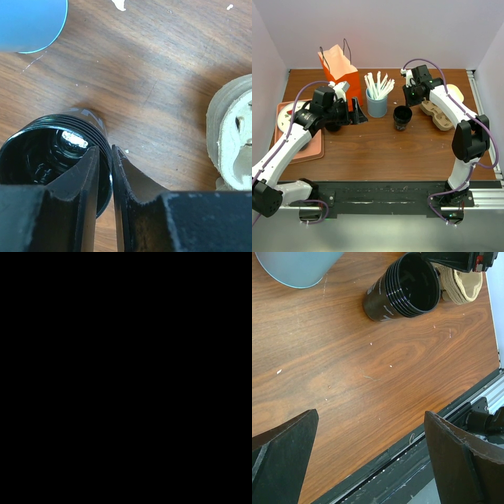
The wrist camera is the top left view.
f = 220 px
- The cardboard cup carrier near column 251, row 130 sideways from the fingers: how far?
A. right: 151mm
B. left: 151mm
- A
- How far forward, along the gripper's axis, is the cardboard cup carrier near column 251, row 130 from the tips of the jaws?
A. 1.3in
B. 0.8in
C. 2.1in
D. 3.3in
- C
